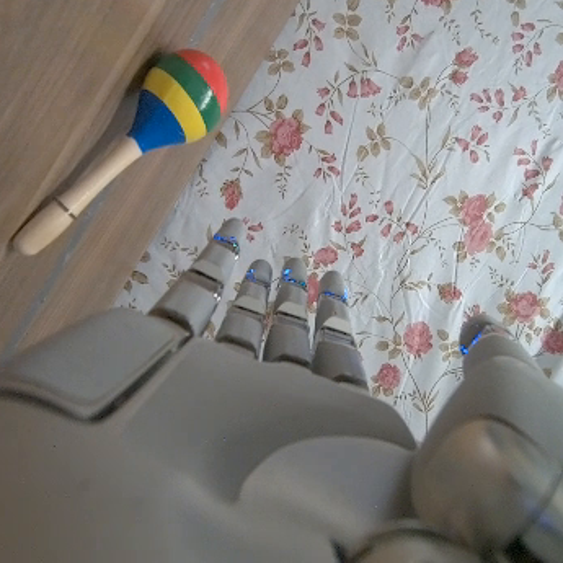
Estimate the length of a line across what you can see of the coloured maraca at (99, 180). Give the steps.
True span: about 17.9 cm
Edges: (27, 253), (216, 64)
Apparent span = sqrt((216 - 27)^2 + (253 - 64)^2) = 267 px
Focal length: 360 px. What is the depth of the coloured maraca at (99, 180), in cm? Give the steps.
Distance = focal length * true span / apparent span = 360 * 17.9 / 267 = 24.1 cm
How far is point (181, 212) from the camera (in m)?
0.577
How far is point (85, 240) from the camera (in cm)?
33.5
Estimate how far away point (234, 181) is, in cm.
58.3
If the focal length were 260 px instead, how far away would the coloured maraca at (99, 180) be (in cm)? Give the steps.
Distance = focal length * true span / apparent span = 260 * 17.9 / 267 = 17.4 cm
